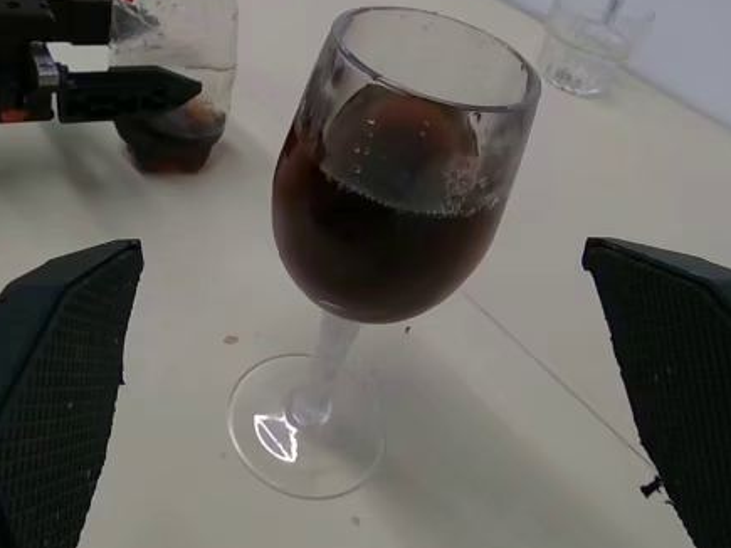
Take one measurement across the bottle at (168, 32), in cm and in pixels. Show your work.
Physical size ≈ 6.6 cm
Opposite edges: (111, 32), (236, 32)
Apparent size = 236 - 111 = 125 px
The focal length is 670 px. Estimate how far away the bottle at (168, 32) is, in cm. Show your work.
Distance = focal length × physical size / apparent size = 670 × 6.6 / 125 = 35.4 cm
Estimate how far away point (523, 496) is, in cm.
27.8
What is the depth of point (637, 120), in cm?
58.5
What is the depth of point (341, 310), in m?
0.20
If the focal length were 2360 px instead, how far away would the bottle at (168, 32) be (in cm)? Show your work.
Distance = focal length × physical size / apparent size = 2360 × 6.6 / 125 = 124.6 cm
